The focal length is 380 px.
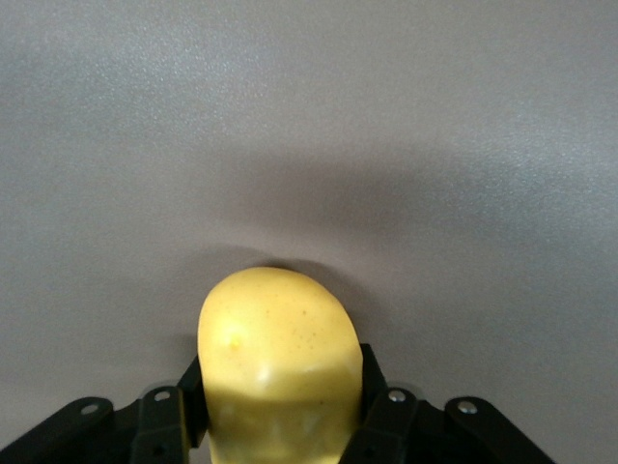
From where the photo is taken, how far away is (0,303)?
15.3 centimetres

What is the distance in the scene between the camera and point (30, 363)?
0.521 feet

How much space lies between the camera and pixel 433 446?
0.104 metres

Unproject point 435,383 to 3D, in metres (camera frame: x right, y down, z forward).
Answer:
(0.052, 0.062, 0.156)

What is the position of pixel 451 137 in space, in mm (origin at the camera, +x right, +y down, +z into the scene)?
(50, -35, 133)

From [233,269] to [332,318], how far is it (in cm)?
4.6

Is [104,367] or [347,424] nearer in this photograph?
[347,424]

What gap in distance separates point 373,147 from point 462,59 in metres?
0.042

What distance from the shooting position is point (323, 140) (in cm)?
13.5

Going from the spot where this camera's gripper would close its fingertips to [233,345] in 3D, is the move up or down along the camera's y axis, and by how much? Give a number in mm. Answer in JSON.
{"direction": "up", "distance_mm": 28}

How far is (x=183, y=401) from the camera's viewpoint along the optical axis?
0.382 ft

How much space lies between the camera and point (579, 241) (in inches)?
5.54

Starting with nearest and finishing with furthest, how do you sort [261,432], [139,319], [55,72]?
[261,432] < [55,72] < [139,319]

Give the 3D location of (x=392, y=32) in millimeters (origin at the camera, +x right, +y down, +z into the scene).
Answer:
(27, -69, 126)

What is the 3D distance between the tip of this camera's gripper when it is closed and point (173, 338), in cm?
5.2

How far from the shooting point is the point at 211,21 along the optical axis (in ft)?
0.416

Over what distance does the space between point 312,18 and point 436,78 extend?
0.155 feet

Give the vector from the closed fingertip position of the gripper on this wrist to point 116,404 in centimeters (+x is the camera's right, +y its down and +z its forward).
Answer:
(-7.7, 1.3, 0.1)

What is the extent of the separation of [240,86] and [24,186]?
0.300 ft

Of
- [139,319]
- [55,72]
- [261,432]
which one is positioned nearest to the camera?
[261,432]

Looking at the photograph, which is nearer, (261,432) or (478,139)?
(261,432)

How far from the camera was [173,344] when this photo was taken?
155mm

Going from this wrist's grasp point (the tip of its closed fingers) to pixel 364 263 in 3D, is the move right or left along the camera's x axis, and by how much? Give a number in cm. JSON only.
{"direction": "right", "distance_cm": 3.1}

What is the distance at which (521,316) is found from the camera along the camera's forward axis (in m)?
0.148

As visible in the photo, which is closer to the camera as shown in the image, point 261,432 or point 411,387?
point 261,432

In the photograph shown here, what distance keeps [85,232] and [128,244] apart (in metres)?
0.017

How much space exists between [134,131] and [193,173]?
2.6 cm
